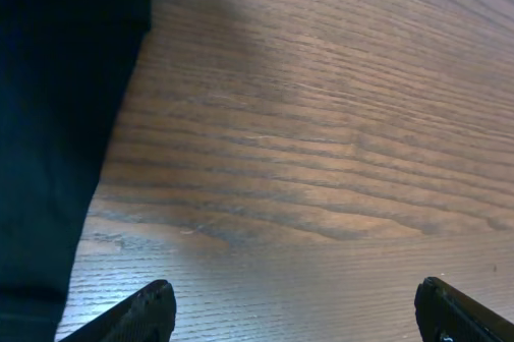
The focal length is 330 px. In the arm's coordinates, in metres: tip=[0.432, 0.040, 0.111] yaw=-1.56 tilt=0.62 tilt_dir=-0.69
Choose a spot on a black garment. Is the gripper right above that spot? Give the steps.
Black garment: pixel (55, 44)
Where the gripper would land: (213, 233)
Gap right in the picture ~ -0.081 m
Gap up in the picture ~ 0.101 m
Picture right, in the arm's axes = (cos(yaw), sin(yaw)) = (cos(-1.56), sin(-1.56)) = (0.011, -1.000)
Picture up, in the arm's axes = (-sin(yaw), cos(yaw)) = (1.000, 0.011)
Move = gap right * picture right + gap up * picture up = -0.081 * (0.011, -1.000) + 0.101 * (1.000, 0.011) = (0.100, 0.082) m
New position = tip + move = (0.432, 0.040) + (0.100, 0.082) = (0.532, 0.122) m
Distance to move = sqrt(0.100**2 + 0.082**2) = 0.129 m
Lined up (within 0.02 m)? 0.129 >= 0.02, so no
